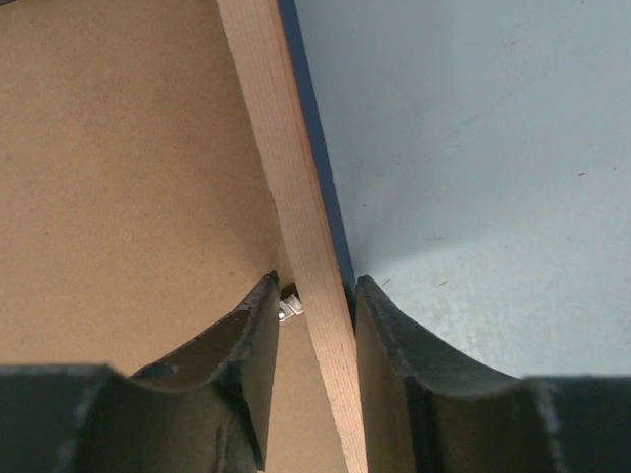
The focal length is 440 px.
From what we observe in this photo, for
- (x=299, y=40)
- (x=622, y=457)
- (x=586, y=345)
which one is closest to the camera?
(x=622, y=457)

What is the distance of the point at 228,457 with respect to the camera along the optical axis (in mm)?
64

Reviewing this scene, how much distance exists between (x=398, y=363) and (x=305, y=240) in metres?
0.071

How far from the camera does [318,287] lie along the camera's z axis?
14.8cm

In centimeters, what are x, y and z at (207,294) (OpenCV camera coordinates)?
(-4.1, 2.2, 16.8)

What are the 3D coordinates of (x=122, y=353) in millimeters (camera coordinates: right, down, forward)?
(-82, 50, 188)

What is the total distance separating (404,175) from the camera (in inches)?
5.44

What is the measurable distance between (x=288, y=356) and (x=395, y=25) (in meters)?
0.122

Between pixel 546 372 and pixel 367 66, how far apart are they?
0.122m

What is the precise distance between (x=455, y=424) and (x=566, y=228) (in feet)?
0.363

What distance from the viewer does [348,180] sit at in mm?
142

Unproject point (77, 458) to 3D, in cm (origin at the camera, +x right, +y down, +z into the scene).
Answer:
(-1.6, 1.5, 3.0)

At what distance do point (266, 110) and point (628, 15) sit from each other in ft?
0.320

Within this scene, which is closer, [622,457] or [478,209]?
[622,457]

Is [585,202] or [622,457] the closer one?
[622,457]

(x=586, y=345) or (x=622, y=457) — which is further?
(x=586, y=345)

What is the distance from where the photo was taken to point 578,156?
0.126 metres

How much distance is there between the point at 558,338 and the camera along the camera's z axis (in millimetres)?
150

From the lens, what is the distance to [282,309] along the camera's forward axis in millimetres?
165

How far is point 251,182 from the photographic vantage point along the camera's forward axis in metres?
0.148

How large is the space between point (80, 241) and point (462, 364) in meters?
0.146

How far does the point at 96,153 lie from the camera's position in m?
0.151

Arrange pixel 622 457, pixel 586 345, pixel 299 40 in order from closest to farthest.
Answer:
1. pixel 622 457
2. pixel 299 40
3. pixel 586 345
